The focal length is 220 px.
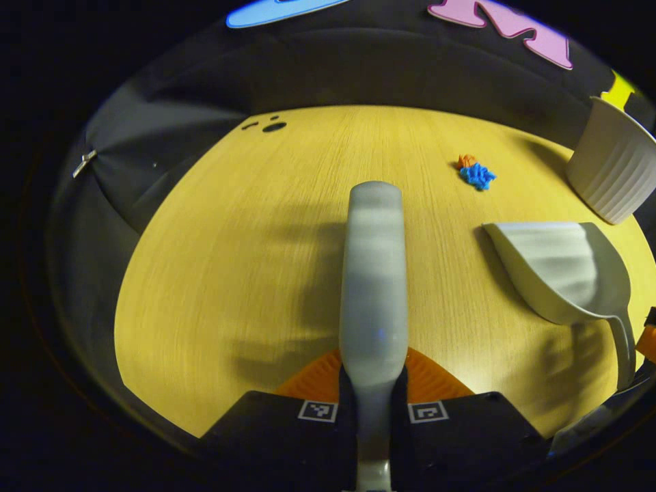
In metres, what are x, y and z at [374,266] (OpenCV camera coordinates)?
(0.025, 0.013, 0.116)

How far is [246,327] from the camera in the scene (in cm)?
16.9

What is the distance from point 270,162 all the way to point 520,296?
1.230 feet

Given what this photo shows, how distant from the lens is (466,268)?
0.17 metres

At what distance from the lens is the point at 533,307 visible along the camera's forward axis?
128mm

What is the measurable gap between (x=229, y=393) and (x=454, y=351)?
196mm

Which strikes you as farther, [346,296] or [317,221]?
[317,221]

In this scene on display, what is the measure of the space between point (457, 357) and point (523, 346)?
71 millimetres

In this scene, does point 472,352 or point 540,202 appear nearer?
point 472,352

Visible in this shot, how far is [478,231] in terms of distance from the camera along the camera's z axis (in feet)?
0.63

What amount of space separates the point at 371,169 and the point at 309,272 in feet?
0.58

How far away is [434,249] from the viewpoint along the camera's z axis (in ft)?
0.62

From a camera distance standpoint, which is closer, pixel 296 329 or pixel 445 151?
pixel 296 329

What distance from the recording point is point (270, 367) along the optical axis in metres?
0.15

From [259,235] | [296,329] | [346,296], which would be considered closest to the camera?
[346,296]

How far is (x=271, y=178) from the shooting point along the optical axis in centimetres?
28.2

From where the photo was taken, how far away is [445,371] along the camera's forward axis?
0.09m

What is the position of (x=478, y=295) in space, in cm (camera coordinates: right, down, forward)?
(13.0, 5.0, 15.3)

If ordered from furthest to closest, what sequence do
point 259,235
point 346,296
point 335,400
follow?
point 259,235, point 346,296, point 335,400

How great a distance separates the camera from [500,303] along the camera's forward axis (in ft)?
0.47

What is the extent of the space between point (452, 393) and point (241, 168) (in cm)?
38.3

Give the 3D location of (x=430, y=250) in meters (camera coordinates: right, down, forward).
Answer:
(0.095, 0.005, 0.188)

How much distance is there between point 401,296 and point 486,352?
0.11 metres
